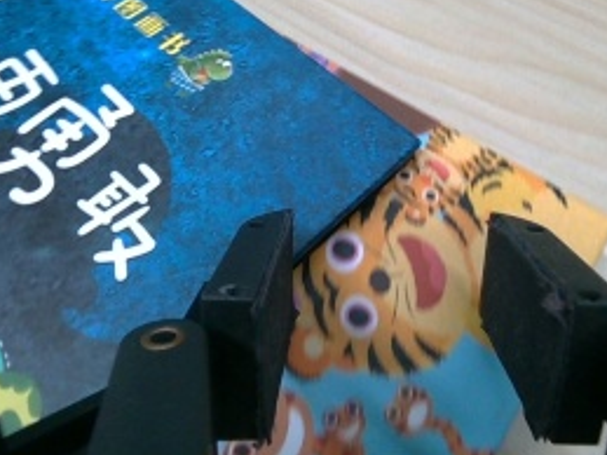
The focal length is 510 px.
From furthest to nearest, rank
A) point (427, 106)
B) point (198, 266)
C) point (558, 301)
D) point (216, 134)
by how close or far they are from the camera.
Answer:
point (427, 106) → point (216, 134) → point (198, 266) → point (558, 301)

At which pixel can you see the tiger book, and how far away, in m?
(394, 273), 0.113 m

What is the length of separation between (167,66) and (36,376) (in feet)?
0.277

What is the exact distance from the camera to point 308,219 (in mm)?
106

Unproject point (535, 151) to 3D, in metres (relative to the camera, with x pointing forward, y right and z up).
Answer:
(0.159, 0.075, 0.025)

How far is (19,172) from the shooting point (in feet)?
0.388

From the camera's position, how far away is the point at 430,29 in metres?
0.187

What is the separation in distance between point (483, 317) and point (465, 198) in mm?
30

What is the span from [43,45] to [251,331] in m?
0.120

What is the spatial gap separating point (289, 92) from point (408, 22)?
86 millimetres

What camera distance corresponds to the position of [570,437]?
2.68 inches

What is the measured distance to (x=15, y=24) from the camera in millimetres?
153

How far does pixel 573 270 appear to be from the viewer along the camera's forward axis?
0.069m

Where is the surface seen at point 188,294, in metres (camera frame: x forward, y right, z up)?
(0.097, -0.021, -0.012)

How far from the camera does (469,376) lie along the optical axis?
103 millimetres

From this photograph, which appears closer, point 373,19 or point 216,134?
point 216,134

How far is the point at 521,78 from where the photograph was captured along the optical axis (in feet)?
0.568

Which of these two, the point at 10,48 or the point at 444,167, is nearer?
the point at 444,167
